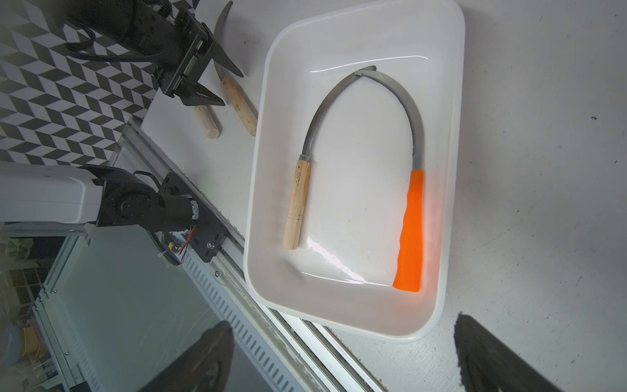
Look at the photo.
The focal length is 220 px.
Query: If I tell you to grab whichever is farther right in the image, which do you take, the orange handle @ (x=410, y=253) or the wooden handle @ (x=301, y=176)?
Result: The orange handle
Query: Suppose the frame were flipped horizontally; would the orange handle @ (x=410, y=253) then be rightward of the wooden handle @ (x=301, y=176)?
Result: No
